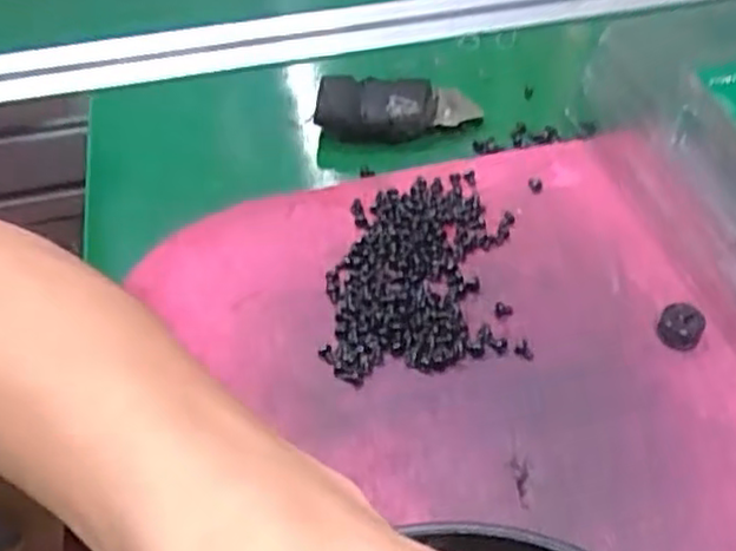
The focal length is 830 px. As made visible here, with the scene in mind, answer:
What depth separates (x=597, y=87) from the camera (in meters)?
0.349

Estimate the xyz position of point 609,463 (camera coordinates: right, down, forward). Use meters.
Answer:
(0.074, 0.057, 0.258)

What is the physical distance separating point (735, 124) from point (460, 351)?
0.127 metres

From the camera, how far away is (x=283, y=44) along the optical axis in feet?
1.404

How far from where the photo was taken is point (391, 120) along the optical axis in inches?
13.94

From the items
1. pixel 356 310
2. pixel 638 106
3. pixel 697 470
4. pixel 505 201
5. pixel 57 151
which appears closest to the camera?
pixel 697 470

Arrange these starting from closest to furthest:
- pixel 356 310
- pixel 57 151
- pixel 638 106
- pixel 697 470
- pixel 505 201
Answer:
1. pixel 697 470
2. pixel 356 310
3. pixel 505 201
4. pixel 638 106
5. pixel 57 151

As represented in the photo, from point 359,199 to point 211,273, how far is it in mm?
64

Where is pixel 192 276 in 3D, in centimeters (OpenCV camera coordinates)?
(-6.4, 0.0, 30.6)

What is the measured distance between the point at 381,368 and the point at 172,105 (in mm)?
187

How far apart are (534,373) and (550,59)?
0.169 metres

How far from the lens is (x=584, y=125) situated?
36.6 centimetres

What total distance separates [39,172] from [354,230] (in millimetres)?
208

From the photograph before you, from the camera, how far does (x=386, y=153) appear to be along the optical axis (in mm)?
364

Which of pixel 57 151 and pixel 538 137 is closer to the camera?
pixel 538 137

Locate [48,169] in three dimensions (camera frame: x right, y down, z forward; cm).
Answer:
(-16.6, -5.6, 43.5)

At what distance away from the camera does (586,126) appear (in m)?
0.367

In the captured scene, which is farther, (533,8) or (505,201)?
(533,8)

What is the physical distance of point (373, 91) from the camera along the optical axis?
0.359 metres

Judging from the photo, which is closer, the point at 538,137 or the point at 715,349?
the point at 715,349

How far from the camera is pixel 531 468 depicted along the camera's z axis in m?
0.257

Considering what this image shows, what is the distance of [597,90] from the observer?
0.351 m
